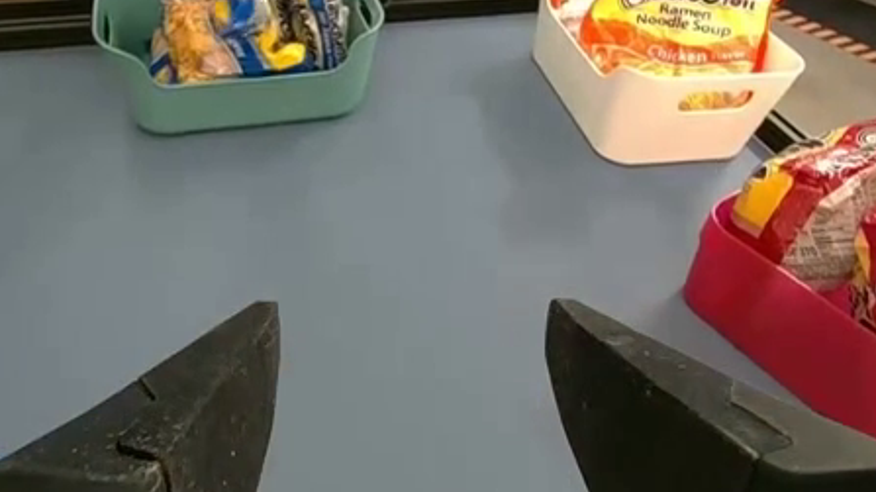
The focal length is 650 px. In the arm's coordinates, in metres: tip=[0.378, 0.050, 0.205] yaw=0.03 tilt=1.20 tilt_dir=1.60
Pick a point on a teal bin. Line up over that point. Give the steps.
Teal bin: at (304, 95)
Going straight down, the gripper lands: below the picture
Error right in the picture ≈ -0.057 m
Error up in the picture ≈ 0.350 m
Picture right, in the arm's axes = (cos(yaw), sin(yaw)) = (cos(0.03), sin(0.03)) = (1.000, 0.030)
Picture up, in the arm's axes = (-sin(yaw), cos(yaw)) = (-0.030, 1.000)
Move = error right · picture right + error up · picture up = -0.057 · (1.000, 0.030) + 0.350 · (-0.030, 1.000) = (-0.068, 0.348) m
New position = tip + move = (0.378, 0.050) + (-0.068, 0.348) = (0.310, 0.398) m
Length of the move = √((-0.068)² + 0.348²) = 0.355 m
Lined up already (within 0.02 m)? 0.355 ≥ 0.02, so no
